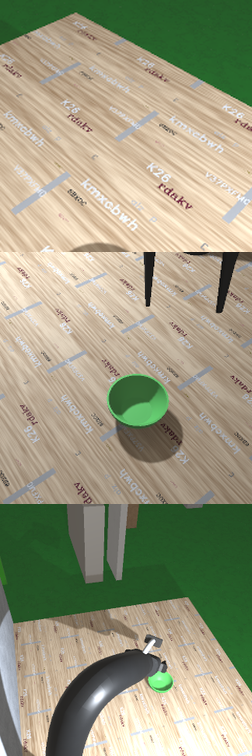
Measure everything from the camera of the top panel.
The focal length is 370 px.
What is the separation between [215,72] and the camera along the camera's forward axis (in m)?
1.707

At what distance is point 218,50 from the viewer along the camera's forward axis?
1.836 meters

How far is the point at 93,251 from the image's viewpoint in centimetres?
36.3

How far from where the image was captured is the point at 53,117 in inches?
19.54

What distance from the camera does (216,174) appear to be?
0.447m
